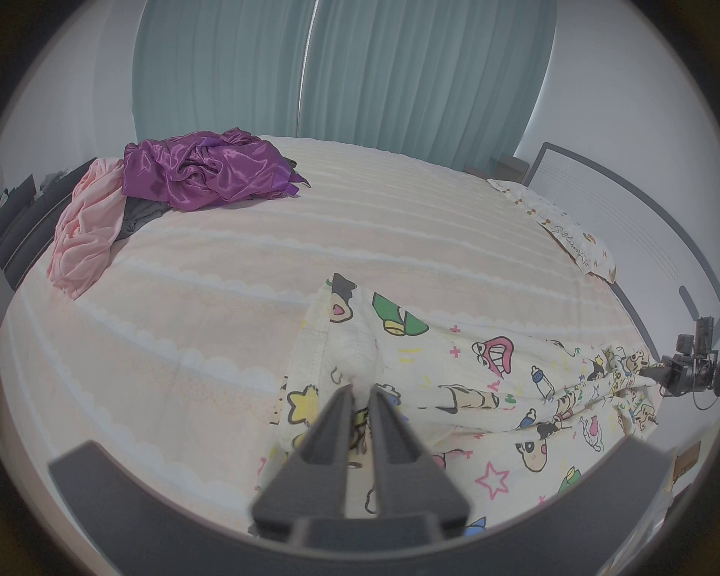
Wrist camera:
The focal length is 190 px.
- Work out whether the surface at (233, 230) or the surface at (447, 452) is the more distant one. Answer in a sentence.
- Looking at the surface at (233, 230) and the surface at (447, 452), the one further back is the surface at (233, 230).
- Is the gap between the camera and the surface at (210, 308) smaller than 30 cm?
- yes
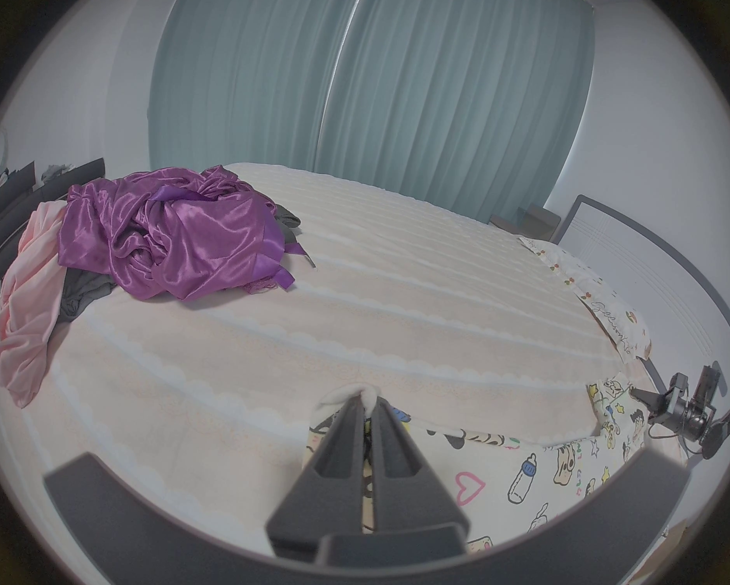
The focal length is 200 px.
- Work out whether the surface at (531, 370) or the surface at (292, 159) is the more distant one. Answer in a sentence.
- Looking at the surface at (531, 370) and the surface at (292, 159), the one further back is the surface at (292, 159).
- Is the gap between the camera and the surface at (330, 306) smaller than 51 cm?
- yes
